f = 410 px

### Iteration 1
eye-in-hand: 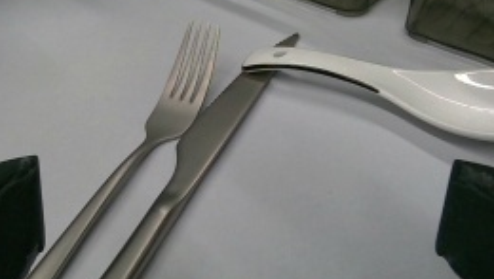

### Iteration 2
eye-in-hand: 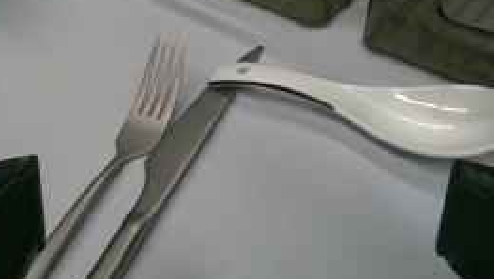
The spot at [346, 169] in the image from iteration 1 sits 16.8 centimetres from the camera.
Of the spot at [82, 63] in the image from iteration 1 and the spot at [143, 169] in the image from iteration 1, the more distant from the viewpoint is the spot at [82, 63] in the image from iteration 1.
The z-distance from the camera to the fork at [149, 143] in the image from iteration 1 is 18.6 centimetres.
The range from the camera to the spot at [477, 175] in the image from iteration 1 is 8.1 centimetres.
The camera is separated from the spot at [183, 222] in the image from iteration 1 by 15.9 centimetres.
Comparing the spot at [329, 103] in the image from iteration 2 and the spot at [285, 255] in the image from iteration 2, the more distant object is the spot at [329, 103] in the image from iteration 2.
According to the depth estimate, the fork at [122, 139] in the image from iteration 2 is 19.9 centimetres from the camera.
